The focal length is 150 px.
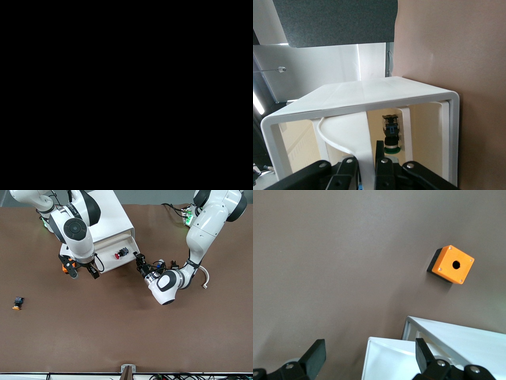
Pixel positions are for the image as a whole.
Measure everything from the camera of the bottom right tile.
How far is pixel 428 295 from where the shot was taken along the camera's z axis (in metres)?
0.440

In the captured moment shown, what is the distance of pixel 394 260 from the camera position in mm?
419

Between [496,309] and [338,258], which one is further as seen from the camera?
[496,309]

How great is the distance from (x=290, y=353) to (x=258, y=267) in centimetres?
23.6

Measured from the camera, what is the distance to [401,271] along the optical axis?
0.424 metres

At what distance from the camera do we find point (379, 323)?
1.402 ft

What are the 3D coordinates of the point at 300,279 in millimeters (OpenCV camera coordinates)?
(-204, -15, 390)

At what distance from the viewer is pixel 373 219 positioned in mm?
402

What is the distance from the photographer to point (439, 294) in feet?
1.457

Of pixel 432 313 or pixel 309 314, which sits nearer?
pixel 309 314

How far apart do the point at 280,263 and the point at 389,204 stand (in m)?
0.318

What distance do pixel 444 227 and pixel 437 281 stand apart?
0.155 m

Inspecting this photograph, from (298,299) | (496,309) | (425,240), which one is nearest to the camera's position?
(298,299)

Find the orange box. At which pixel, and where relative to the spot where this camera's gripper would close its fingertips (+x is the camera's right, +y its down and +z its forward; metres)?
[450,264], offset (0.185, -0.111, 0.213)

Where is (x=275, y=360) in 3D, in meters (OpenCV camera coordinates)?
(-0.275, 0.196, 0.397)

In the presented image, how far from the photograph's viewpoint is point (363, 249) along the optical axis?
40.6 centimetres

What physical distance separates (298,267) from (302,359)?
12.89 inches

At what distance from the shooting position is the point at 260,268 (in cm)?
37.5
